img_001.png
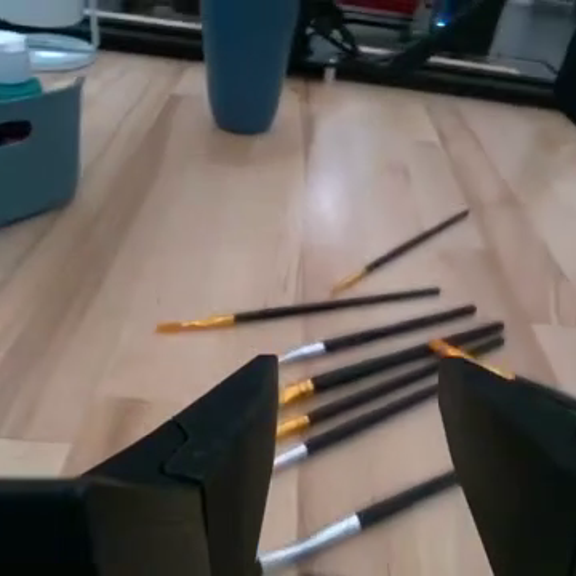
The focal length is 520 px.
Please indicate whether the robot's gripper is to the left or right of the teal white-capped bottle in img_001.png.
right
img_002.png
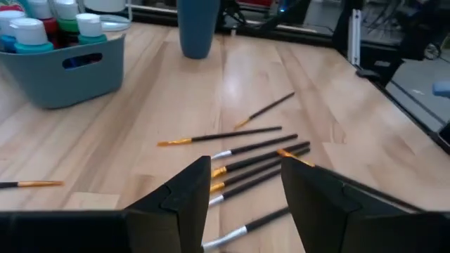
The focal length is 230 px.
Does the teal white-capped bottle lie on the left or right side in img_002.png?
left
